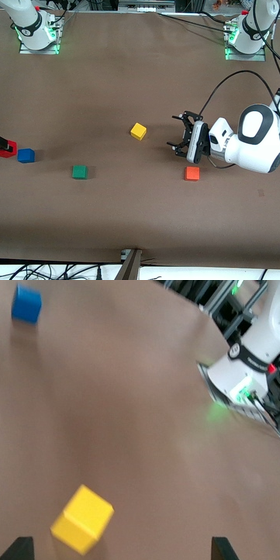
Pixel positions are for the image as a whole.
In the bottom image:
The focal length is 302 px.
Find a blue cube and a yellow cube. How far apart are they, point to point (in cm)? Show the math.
Blue cube: at (25, 303), depth ≈ 59.9 cm
Yellow cube: at (83, 519), depth ≈ 35.6 cm
Gap across the image ≈ 39.4 cm
Depth gap = 59.9 − 35.6 = 24.3 cm
Straight-line distance = √(gap across the image² + depth gap²) = √(39.4² + 24.3²) = 46.3 cm
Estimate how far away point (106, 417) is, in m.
0.577
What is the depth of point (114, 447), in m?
0.535
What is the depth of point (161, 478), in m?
0.543
